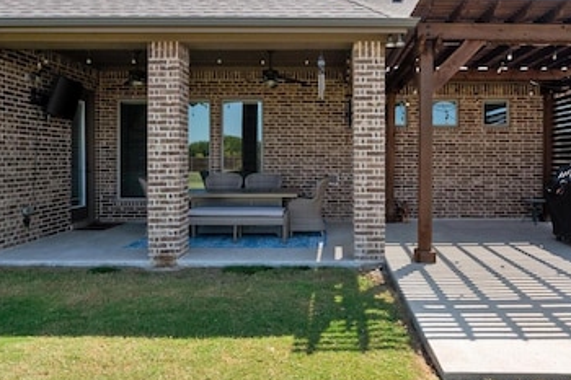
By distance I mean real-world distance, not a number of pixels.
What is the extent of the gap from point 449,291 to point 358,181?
1814mm

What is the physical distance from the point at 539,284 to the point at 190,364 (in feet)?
12.5

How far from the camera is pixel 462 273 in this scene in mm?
5388

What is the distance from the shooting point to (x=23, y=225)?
24.5ft

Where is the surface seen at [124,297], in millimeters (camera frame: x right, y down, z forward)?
(-1604, 1084, 4830)

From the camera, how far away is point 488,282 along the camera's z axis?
195 inches

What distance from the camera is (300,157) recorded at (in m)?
9.61

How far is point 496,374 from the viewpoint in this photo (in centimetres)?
288

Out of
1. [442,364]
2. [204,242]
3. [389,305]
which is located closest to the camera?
[442,364]

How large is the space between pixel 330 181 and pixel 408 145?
1990 mm

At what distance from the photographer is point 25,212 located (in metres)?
7.43

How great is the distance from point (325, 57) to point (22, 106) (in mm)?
4945

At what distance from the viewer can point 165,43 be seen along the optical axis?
5941mm

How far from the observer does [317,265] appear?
5.89m

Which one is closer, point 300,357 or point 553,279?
point 300,357

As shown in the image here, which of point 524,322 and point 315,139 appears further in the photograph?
point 315,139

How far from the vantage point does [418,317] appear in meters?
3.91

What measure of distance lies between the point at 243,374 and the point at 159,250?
3309 millimetres

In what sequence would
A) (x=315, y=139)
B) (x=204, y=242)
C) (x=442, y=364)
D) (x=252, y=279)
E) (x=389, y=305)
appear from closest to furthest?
(x=442, y=364) < (x=389, y=305) < (x=252, y=279) < (x=204, y=242) < (x=315, y=139)

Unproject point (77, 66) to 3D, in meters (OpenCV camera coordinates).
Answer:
(-3.89, -2.36, 8.92)

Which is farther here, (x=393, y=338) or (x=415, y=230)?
(x=415, y=230)

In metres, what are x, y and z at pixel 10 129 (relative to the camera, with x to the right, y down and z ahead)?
(-4.05, -0.91, 7.13)

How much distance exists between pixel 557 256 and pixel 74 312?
6.01 meters
